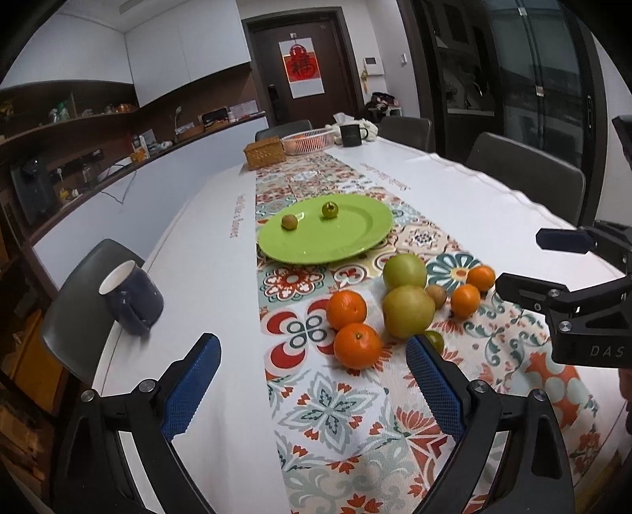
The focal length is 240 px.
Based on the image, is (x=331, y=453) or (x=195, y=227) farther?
(x=195, y=227)

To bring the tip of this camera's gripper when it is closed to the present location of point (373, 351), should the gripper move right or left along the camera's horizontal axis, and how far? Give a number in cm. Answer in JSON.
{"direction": "right", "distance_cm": 5.0}

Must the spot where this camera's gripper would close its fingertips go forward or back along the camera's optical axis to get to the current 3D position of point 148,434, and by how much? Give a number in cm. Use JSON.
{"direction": "back", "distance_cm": 8.5}

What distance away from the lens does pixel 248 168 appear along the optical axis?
100.1 centimetres

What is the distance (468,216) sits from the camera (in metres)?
0.355

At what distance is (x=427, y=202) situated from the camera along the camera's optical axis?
16.41 inches

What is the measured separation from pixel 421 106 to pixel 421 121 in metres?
1.187

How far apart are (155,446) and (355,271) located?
285 mm

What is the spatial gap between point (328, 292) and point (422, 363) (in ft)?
0.644

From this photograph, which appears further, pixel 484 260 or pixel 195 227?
pixel 195 227

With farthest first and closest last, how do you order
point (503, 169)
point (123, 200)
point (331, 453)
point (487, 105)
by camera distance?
point (487, 105) → point (123, 200) → point (503, 169) → point (331, 453)

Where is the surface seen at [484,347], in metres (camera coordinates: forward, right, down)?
(0.180, 0.163, 0.075)

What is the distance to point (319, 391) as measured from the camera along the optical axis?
192 mm

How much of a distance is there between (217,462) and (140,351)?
0.206 m

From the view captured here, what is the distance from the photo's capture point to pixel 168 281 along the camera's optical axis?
39.1cm

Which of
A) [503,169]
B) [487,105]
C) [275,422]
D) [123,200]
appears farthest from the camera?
[487,105]

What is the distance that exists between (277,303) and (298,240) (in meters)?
0.129

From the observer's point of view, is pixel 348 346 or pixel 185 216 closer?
pixel 348 346

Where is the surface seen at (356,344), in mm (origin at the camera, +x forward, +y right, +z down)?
(188, 34, 61)

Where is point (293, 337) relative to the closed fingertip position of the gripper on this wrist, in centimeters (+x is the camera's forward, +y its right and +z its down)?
(11.5, -2.0, 3.6)

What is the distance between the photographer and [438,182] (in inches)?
19.29

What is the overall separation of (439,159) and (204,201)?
772mm

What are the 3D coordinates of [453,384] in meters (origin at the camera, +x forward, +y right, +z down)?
(0.069, 0.050, 0.041)

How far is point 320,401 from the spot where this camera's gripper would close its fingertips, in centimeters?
9.5

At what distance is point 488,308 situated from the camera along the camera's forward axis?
0.692 ft

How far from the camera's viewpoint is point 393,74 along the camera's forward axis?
1.637 meters

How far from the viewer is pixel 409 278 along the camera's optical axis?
225 millimetres
